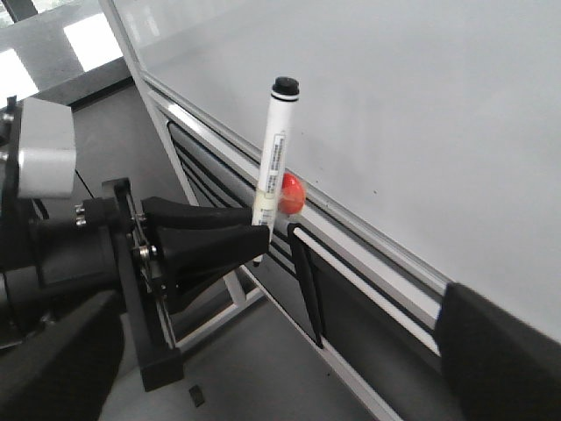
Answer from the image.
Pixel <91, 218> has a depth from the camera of 23 cm.
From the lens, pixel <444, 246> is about 30 cm away.
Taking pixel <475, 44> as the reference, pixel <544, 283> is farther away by 4 cm.
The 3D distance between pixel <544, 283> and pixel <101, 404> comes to 23 cm.
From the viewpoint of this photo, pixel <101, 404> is 10 cm away.
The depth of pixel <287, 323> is 131 cm.
